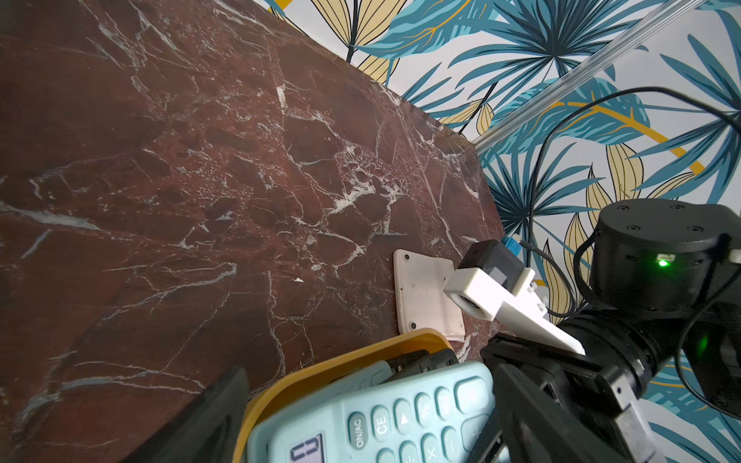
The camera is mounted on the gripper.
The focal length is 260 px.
Lining my fingers up with the pale pink flat case at pixel 425,296 takes a sideways move of 81 mm right.
The gripper's remaining advance to be level with the pale pink flat case at pixel 425,296 is 236 mm.
